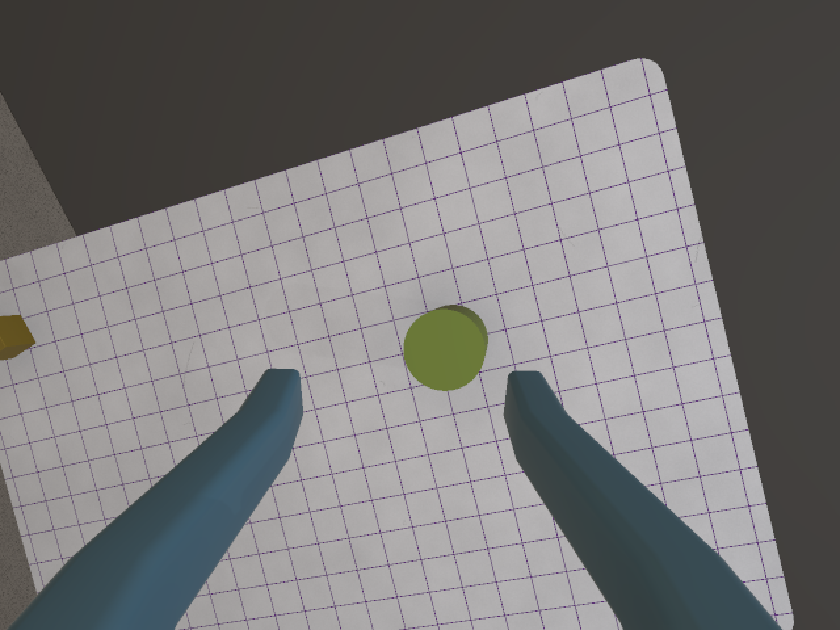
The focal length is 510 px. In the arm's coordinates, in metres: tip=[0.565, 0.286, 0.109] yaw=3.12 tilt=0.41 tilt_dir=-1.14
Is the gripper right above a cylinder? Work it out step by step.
Cylinder: at (445, 347)
Going straight down, the gripper lands at: (446, 346)
Gap right in the image ≈ -0.001 m
Gap up in the image ≈ 0.000 m
Image right, in the arm's axes = (cos(yaw), sin(yaw)) = (cos(3.12), sin(3.12)) = (-1.000, 0.022)
Image up, in the arm's axes = (-sin(yaw), cos(yaw)) = (-0.022, -1.000)
Move = gap right * image right + gap up * image up = -0.001 * (-1.000, 0.022) + 0.000 * (-0.022, -1.000) = (0.001, 0.000) m
New position = tip + move = (0.565, 0.286) + (0.001, 0.000) = (0.566, 0.286) m
Length of the move = sqrt(0.001^2 + 0.000^2) = 0.001 m
Lined up (within 0.02 m)? 0.001 < 0.02, so yes
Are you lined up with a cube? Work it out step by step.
Cube: at (13, 336)
Going straight down, the gripper lands at: (446, 346)
Gap right in the image ≈ -0.253 m
Gap up in the image ≈ -0.007 m
Image right, in the arm's axes = (cos(yaw), sin(yaw)) = (cos(3.12), sin(3.12)) = (-1.000, 0.022)
Image up, in the arm's axes = (-sin(yaw), cos(yaw)) = (-0.022, -1.000)
Move = gap right * image right + gap up * image up = -0.253 * (-1.000, 0.022) + (-0.007) * (-0.022, -1.000) = (0.253, 0.001) m
New position = tip + move = (0.565, 0.286) + (0.253, 0.001) = (0.818, 0.287) m
Length of the move = sqrt(0.253^2 + 0.001^2) = 0.253 m
Lined up (within 0.02 m)? 0.253 >= 0.02, so no
